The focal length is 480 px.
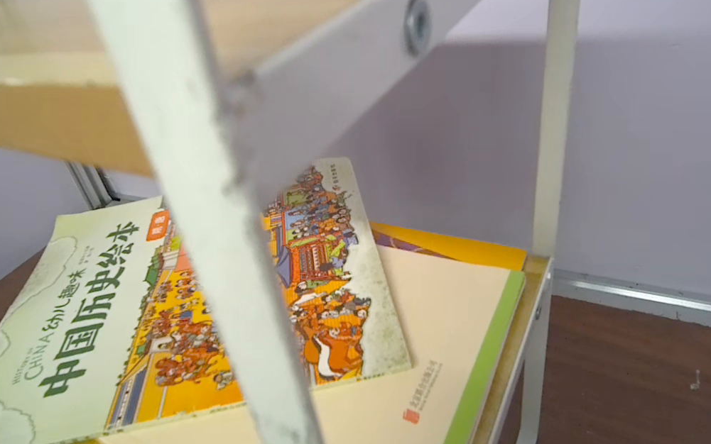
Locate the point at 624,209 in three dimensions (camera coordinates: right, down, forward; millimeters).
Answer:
(225, -11, 441)

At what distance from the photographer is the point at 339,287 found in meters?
0.270

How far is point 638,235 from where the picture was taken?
1.477 feet

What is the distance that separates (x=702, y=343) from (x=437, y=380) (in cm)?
33.4

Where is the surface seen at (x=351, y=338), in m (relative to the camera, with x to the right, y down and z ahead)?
(-0.003, 0.054, 0.243)

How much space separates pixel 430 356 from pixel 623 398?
0.848 ft

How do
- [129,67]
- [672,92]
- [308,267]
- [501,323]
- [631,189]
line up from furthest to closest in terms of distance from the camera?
[631,189], [672,92], [308,267], [501,323], [129,67]

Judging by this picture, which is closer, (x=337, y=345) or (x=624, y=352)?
(x=337, y=345)

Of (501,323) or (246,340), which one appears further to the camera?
(501,323)

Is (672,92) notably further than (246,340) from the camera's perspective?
Yes

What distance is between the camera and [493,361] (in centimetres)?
22.3

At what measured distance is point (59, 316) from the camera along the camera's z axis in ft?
0.928

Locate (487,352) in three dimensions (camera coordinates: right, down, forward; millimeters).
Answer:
(57, 54, 227)

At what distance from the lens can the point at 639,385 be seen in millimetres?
417

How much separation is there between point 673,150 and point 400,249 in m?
0.250

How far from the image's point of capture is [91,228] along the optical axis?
356mm

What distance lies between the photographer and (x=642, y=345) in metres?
0.446

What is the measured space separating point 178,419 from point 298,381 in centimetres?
19.2

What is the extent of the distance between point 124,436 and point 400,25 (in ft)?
0.732

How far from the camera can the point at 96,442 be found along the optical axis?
218mm

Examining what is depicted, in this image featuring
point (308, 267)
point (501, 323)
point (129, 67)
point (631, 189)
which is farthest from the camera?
point (631, 189)

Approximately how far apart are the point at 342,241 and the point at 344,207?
36 mm

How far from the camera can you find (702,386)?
16.12 inches
